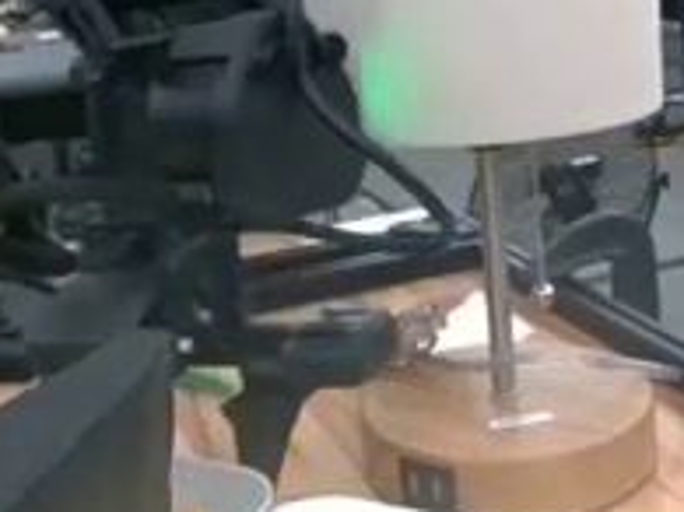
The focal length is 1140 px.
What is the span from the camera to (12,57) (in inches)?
47.09

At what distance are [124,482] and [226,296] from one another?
0.388 m

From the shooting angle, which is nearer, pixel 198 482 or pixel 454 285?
pixel 198 482

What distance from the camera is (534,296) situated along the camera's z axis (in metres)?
0.725

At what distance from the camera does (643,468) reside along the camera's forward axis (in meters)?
0.514

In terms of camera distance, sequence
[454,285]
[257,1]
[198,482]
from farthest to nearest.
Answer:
[454,285] > [257,1] > [198,482]

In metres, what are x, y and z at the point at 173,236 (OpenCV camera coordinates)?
(-0.068, -0.008, 0.464)

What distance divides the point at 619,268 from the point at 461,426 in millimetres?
280

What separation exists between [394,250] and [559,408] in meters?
0.349

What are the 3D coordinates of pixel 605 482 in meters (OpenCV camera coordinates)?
(0.115, 0.098, 0.499)

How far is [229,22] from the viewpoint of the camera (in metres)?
0.416

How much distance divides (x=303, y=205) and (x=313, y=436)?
0.710 feet

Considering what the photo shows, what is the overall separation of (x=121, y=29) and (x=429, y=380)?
23.6cm

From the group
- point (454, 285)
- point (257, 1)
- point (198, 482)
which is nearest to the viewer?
point (198, 482)

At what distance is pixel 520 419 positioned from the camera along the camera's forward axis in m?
0.520

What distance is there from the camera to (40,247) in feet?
2.446

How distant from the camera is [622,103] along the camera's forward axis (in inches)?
17.11

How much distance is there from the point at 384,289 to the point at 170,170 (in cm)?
41.2

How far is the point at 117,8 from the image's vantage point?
17.69 inches

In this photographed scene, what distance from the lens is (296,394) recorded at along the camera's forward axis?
1.530 ft

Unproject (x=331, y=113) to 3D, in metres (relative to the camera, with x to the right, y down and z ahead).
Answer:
(-0.004, -0.053, 0.416)

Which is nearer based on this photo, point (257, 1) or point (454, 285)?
point (257, 1)
